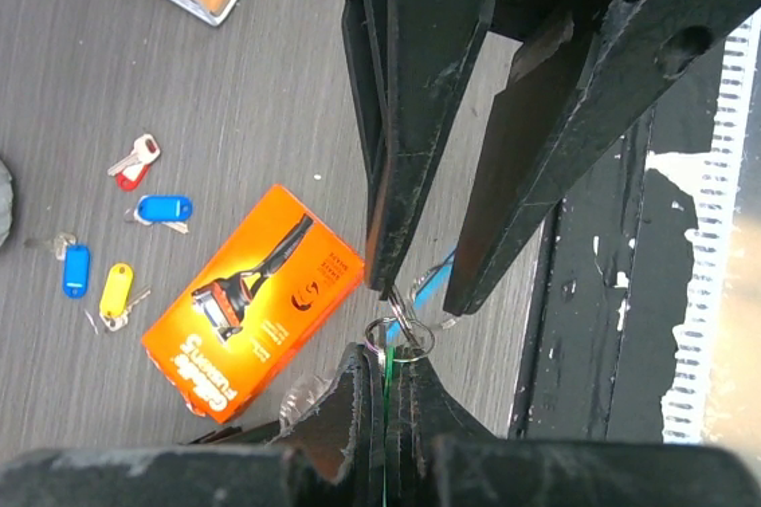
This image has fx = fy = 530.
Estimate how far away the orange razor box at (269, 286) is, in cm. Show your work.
Physical size ~ 18.0 cm
Opposite edges: (178, 389), (325, 224)
Size in the image = sqrt((325 - 178)**2 + (389 - 224)**2) = 221 px
Depth = focal length * physical size / size in the image = 530 * 18.0 / 221 = 43.2 cm
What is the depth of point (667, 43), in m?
0.09
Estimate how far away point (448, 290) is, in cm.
14.5
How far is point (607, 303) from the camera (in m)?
0.41
